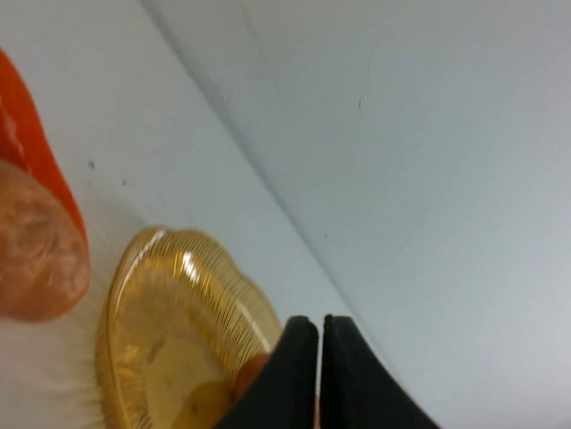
point (89,316) depth: 34 centimetres
point (57,183) depth from viewpoint: 33 centimetres
range to point (269,62): 72 centimetres
point (228,224) depth beyond point (126,157): 14 centimetres
sensor-to-point (132,166) distance: 48 centimetres
distance camera to point (416,93): 71 centimetres
